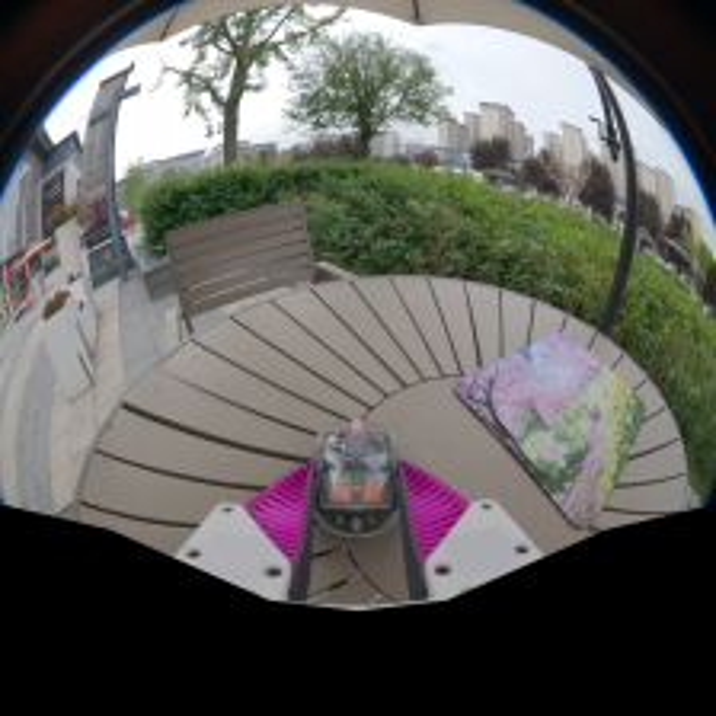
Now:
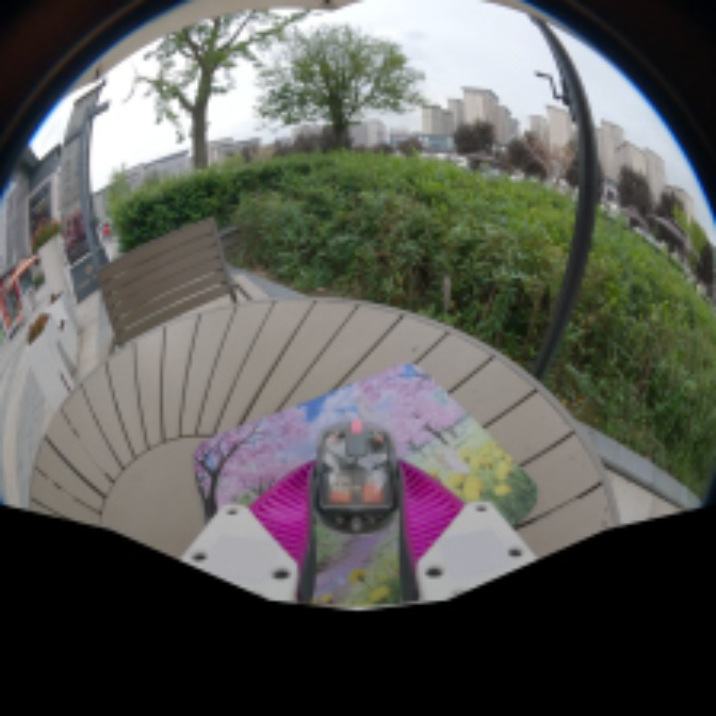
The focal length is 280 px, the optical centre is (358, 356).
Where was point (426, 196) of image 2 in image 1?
[467, 209]
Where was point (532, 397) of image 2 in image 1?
[622, 359]
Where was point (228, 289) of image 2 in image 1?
[311, 274]
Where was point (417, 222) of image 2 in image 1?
[463, 233]
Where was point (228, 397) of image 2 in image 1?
[451, 346]
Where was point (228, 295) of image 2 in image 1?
[310, 280]
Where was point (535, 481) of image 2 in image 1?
[640, 401]
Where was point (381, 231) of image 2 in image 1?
[429, 239]
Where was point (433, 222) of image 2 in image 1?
[476, 234]
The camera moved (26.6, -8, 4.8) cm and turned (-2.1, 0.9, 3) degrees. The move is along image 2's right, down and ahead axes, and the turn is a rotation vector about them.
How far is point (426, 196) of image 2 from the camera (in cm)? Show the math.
Match in image 1: (467, 209)
Lens distortion: too large to triangulate
Depth by eye ≈ 181.6 cm
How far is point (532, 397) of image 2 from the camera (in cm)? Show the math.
Match in image 1: (622, 359)
Lens distortion: too large to triangulate
Depth by eye ≈ 28.1 cm
